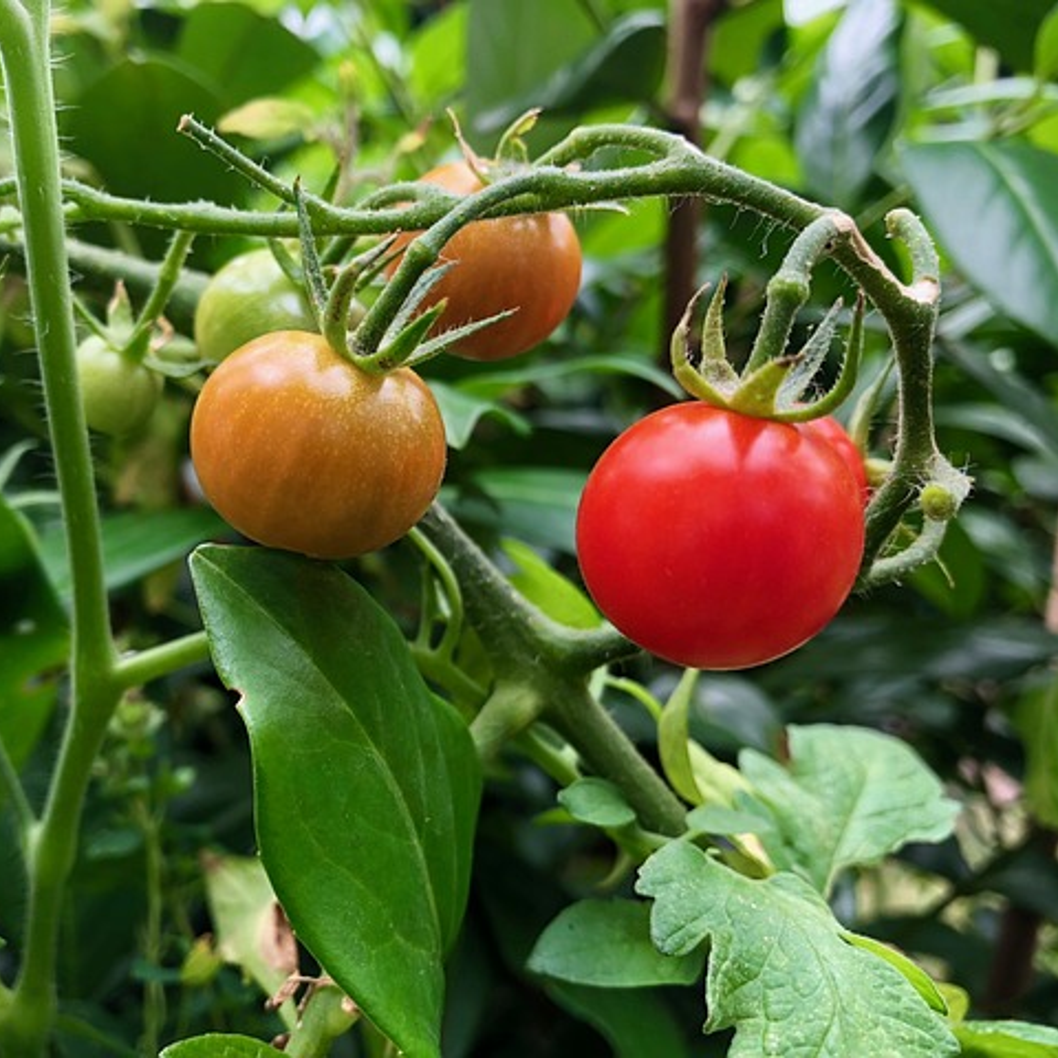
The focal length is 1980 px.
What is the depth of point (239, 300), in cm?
27.1
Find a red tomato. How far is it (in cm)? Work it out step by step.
Position in the image: (719, 536)
Endpoints: (576, 532), (862, 538)
Size in the image = sqrt((862 - 576)^2 + (538 - 532)^2) = 286 px
True size ≈ 3.3 cm
Distance = focal length * true size / size in the image = 1980 * 3.3 / 286 = 22.8 cm
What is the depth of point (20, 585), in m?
0.321
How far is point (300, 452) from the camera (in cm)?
22.7
